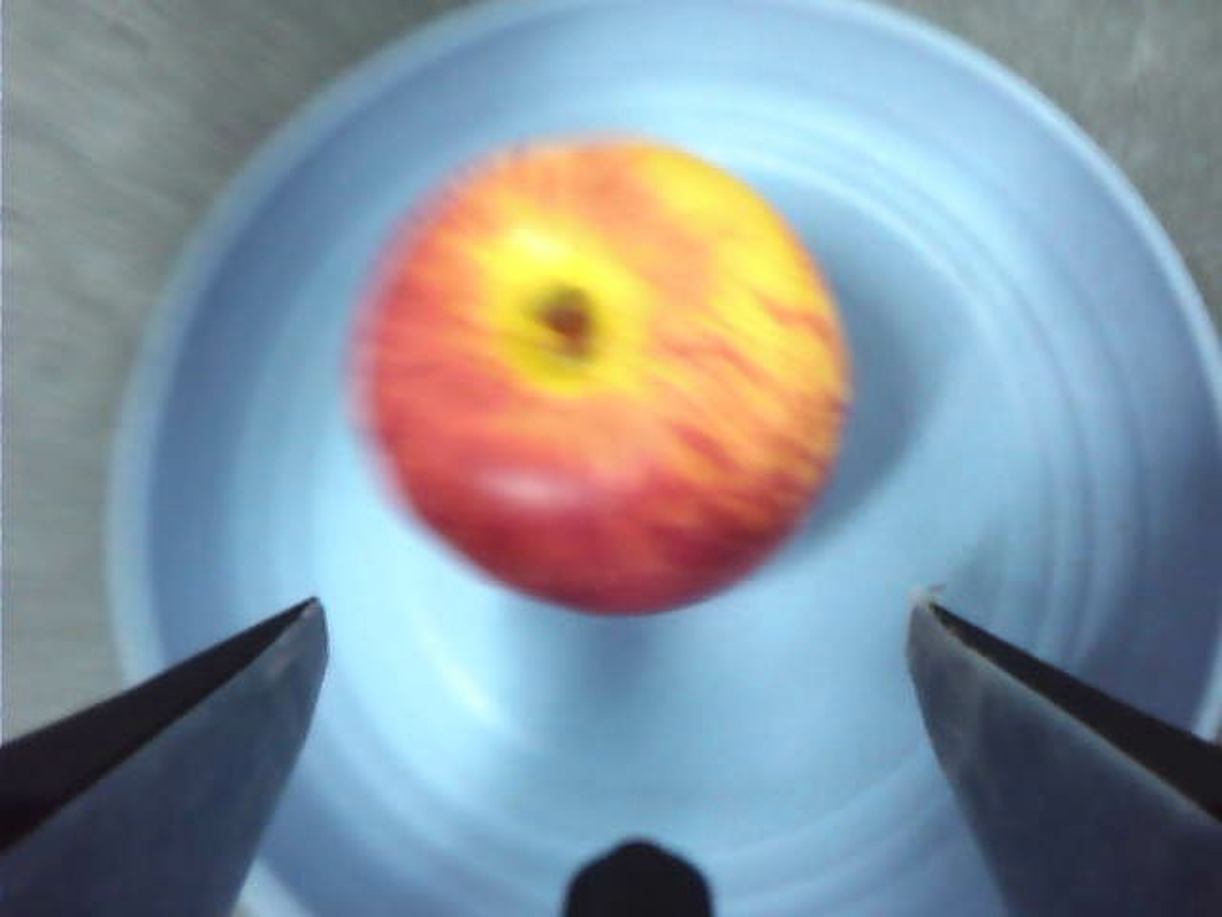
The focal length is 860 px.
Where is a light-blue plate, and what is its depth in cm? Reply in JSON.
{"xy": [1012, 287], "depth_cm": 17.1}
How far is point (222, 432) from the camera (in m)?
0.18
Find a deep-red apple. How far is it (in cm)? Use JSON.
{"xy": [602, 373], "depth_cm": 10.6}
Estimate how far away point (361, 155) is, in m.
0.19
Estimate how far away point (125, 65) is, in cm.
21.3
